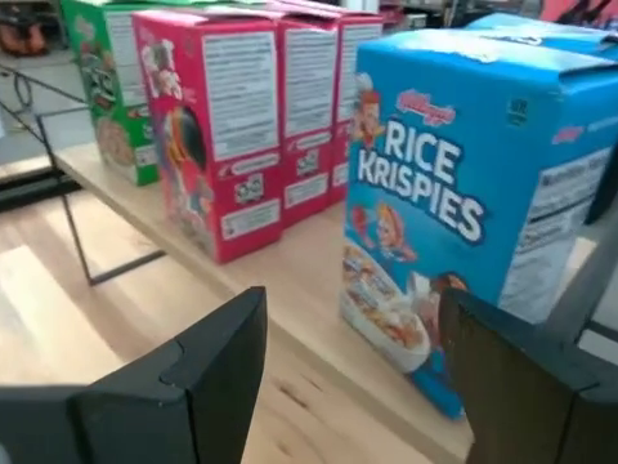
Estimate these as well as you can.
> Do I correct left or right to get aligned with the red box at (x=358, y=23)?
right
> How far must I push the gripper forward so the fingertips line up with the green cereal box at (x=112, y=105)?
approximately 21.0 cm
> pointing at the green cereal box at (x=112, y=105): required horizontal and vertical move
left 15.7 cm / up 3.9 cm
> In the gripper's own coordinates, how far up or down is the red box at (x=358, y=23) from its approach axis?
up 8.7 cm
